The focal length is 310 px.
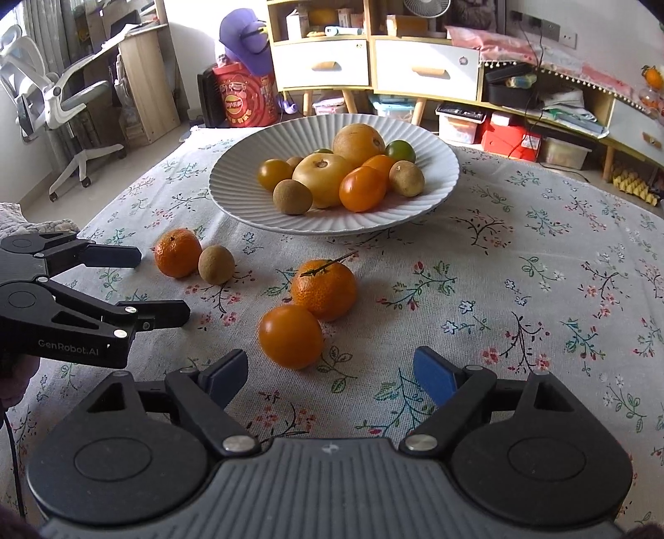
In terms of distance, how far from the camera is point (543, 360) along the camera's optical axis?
142 millimetres

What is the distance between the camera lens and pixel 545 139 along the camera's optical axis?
84.4 centimetres

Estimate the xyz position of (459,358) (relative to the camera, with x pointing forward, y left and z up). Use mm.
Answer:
(149, -68, -41)

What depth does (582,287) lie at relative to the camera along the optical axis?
0.564 feet

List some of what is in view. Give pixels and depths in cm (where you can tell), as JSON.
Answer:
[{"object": "white ribbed plate", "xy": [233, 199], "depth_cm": 21.9}, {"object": "stemmed mandarin", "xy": [324, 289], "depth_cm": 16.4}, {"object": "grey cushion", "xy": [25, 224]}, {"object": "small brown fruit", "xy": [216, 264], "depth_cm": 19.3}, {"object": "smooth orange fruit", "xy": [291, 336], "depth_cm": 14.8}, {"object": "office chair", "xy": [54, 103]}]

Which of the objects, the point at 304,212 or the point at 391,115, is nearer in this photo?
the point at 304,212

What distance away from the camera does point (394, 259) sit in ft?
0.654

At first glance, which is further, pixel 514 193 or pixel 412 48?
pixel 412 48

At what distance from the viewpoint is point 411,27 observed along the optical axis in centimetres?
74.4

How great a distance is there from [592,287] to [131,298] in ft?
1.151

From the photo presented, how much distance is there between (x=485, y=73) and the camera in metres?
0.758

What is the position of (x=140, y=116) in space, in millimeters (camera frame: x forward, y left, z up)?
(1288, 1045, 911)

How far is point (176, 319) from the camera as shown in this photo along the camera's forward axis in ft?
0.563

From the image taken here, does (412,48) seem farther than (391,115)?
No

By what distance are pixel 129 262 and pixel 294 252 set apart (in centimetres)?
13.8

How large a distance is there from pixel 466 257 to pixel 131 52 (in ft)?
6.099

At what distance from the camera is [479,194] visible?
250 mm

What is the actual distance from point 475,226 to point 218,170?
0.216m
